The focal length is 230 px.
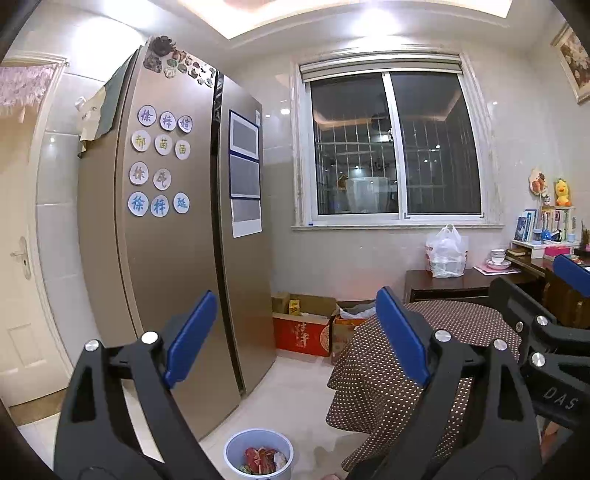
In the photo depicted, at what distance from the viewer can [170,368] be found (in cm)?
6.3

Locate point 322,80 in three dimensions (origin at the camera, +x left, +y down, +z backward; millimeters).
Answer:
(-216, -1278, -1656)

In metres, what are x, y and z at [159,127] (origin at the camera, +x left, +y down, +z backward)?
(0.471, -0.349, -0.622)

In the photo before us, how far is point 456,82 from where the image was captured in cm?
121.1

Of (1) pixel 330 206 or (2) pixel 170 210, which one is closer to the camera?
(2) pixel 170 210

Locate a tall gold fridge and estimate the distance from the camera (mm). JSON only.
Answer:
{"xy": [165, 259], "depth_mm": 672}

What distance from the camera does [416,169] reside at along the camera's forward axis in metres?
1.448

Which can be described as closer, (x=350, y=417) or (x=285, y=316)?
(x=350, y=417)

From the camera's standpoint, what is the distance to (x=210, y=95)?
0.837 metres

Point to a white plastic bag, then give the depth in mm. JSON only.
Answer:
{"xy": [446, 253], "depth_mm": 1134}

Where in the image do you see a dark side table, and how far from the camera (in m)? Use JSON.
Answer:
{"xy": [446, 284], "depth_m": 1.030}

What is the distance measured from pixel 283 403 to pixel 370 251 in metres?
1.122

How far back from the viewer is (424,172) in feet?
4.681

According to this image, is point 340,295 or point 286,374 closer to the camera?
point 286,374

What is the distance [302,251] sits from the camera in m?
1.684

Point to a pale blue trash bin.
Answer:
[259,456]

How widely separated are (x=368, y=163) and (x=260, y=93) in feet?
3.679

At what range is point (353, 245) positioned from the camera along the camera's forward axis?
5.071 feet

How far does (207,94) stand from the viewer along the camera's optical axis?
82.1 centimetres

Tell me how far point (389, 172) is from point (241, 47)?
167.9 cm

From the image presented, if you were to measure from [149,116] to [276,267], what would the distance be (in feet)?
4.646
